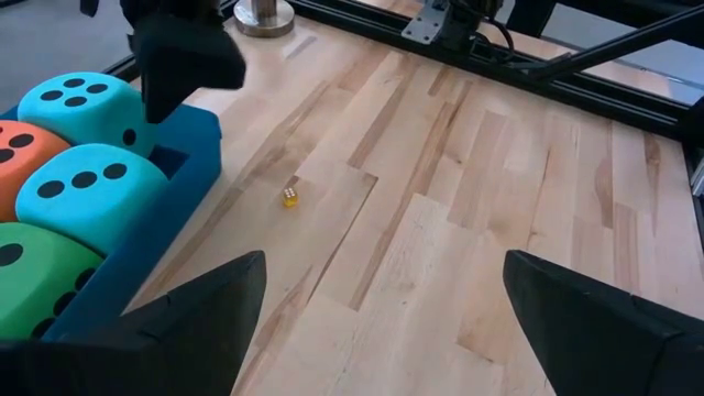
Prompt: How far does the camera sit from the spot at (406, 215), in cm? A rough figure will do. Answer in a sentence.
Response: The spot at (406, 215) sits 39 cm from the camera.

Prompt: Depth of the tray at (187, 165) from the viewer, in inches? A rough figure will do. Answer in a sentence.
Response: Measured from the camera, the tray at (187, 165) is 13 in away.

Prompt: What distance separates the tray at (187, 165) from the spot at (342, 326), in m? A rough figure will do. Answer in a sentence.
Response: distance from the tray at (187, 165) to the spot at (342, 326) is roughly 0.20 m

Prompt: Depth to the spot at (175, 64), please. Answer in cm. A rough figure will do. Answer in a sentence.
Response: The spot at (175, 64) lies at roughly 21 cm from the camera.

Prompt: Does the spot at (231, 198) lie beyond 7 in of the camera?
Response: yes

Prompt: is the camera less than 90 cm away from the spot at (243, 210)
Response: yes

